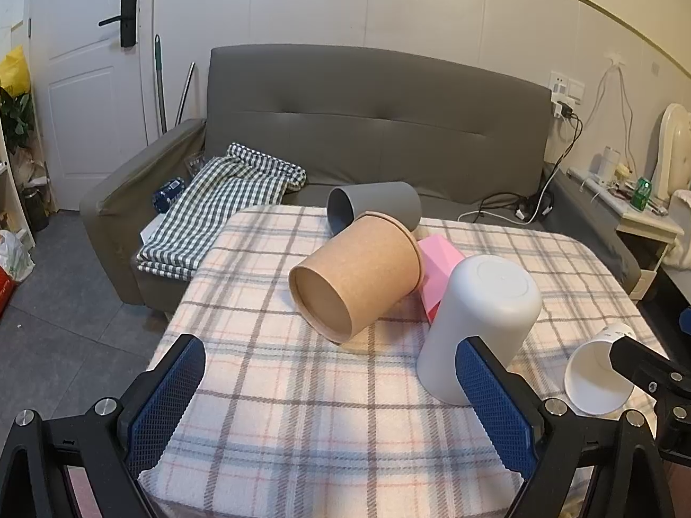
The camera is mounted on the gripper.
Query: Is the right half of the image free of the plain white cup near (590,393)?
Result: no
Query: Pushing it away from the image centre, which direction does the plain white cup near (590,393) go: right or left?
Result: right
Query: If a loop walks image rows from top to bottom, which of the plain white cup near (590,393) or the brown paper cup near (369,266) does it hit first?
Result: the brown paper cup
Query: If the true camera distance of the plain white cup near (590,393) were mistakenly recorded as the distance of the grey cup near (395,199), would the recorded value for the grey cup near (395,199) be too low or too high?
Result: too low
